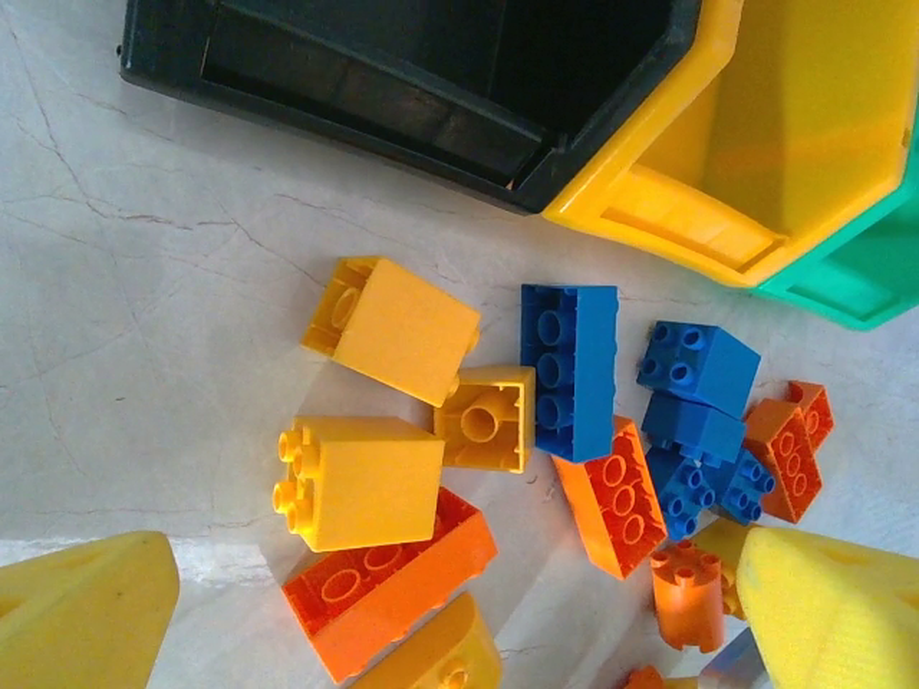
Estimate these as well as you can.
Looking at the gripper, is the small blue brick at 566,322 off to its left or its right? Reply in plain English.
To reach the small blue brick at 566,322, the hand has to go right.
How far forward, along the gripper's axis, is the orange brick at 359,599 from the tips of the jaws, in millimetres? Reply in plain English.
The remaining forward travel before the fingers are even with the orange brick at 359,599 is 52 millimetres.
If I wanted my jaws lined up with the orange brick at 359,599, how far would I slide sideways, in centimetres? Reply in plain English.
The TCP must translate sideways to align with the orange brick at 359,599, by 2.9 centimetres left.
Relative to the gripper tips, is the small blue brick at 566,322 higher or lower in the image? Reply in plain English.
The small blue brick at 566,322 is higher in the image.
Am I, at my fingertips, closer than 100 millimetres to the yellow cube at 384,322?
Yep.
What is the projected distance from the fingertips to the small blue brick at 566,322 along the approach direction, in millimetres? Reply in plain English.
For the fingertips to be even with the small blue brick at 566,322, the arm must advance 117 millimetres.
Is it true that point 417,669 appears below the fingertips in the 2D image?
Yep.
